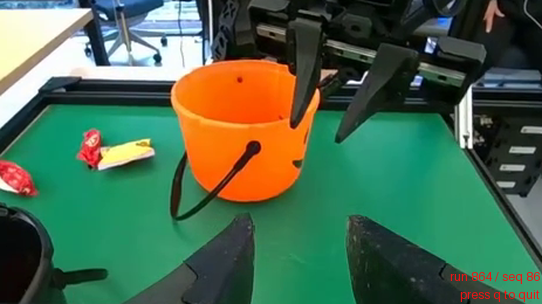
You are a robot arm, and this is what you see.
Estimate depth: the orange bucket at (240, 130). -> 39.3cm
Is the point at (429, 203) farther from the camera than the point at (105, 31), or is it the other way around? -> the point at (105, 31)
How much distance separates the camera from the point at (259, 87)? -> 54.7cm
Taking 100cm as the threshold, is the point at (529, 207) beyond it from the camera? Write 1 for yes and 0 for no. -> 1
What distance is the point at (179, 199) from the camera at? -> 49.4cm
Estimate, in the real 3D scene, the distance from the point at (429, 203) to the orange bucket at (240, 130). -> 27.8cm
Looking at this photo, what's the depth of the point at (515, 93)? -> 71.2cm
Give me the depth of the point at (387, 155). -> 58.6cm
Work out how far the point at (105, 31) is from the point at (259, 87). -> 256.1cm
